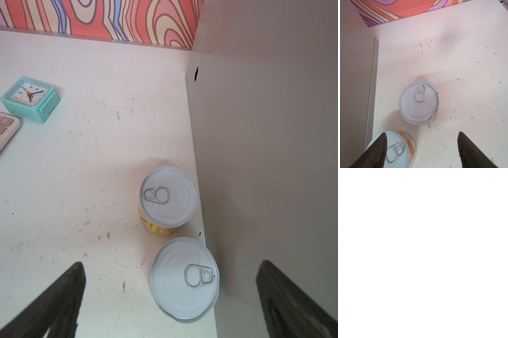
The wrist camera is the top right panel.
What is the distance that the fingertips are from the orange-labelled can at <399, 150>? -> about 8.1 centimeters
